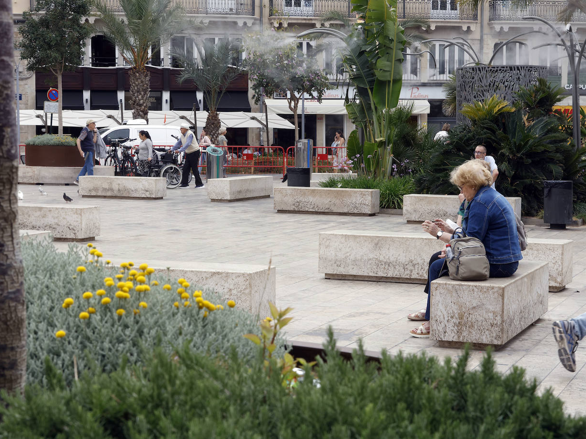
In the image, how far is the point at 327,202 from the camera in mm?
15945

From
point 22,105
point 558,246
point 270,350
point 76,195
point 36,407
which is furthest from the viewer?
point 22,105

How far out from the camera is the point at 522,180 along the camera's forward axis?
14.5 m

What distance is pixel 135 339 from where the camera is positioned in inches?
129

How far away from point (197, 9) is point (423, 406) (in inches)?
1879

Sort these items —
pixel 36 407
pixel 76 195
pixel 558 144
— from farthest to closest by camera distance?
pixel 76 195 → pixel 558 144 → pixel 36 407

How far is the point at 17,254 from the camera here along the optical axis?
2813 mm

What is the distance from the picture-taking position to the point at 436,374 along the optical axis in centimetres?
275

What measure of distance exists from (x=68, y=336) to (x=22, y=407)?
84cm

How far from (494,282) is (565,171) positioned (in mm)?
10070

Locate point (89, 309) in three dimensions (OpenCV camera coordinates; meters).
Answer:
(-0.83, 0.37, 3.28)

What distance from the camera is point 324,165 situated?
28.1 metres

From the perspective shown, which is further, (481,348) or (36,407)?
(481,348)

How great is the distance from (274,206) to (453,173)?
412 inches

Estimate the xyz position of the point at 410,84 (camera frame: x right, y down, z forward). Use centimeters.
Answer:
(688, -796, 4734)

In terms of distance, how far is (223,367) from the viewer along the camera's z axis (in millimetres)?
2824

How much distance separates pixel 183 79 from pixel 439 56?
16.9 meters

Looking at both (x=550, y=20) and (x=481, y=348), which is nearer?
(x=481, y=348)

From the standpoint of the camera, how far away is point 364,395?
251 centimetres

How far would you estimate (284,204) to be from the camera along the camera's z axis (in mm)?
16172

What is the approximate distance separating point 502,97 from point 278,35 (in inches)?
846

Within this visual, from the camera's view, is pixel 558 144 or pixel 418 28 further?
pixel 418 28

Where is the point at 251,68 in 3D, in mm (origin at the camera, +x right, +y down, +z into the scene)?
(-1781, -6533, 34783)
